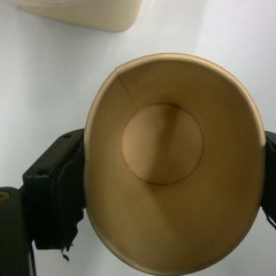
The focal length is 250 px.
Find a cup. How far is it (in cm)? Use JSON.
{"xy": [174, 160], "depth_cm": 16.2}
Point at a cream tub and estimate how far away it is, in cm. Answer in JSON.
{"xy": [87, 13], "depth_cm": 24.0}
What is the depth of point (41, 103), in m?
0.274
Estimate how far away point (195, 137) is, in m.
0.156
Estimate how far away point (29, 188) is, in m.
0.067
